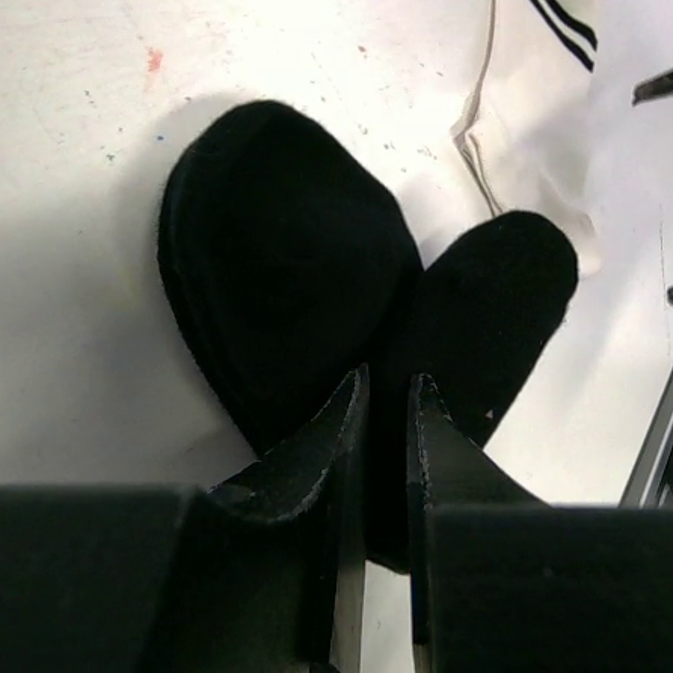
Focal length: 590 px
(1) Must the end effector translate rightward to align with the black sock @ (x=480, y=319)? Reply YES or NO.
Solution: YES
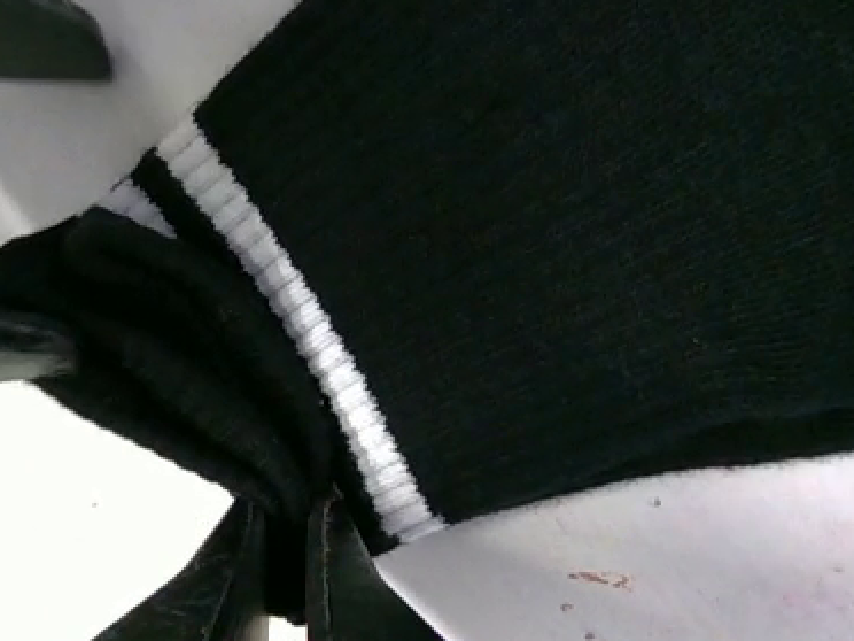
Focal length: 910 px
(2) Must the end effector translate rightward to align with the sock? Reply YES or NO.
Solution: YES
